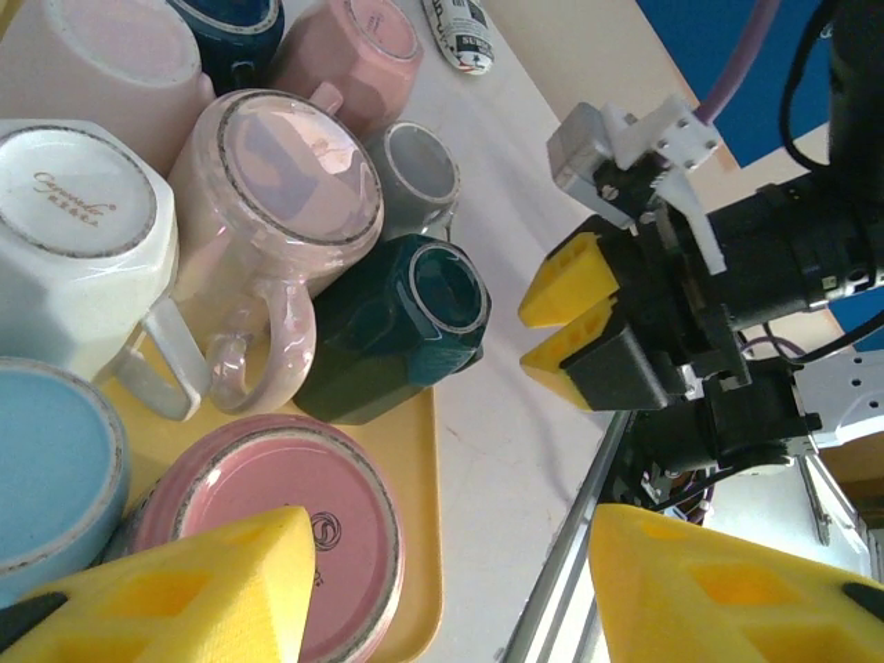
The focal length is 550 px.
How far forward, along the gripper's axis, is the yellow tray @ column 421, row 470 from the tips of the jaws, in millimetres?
Counting only the direction the gripper points, the yellow tray @ column 421, row 470 is ahead of the jaw tips by 204 mm.
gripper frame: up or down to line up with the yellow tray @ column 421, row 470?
In the tool frame, the vertical direction toward the yellow tray @ column 421, row 470 is down.
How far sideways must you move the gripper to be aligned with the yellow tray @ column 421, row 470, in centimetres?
The lateral offset of the yellow tray @ column 421, row 470 from the gripper fingertips is 1.6 cm to the left.
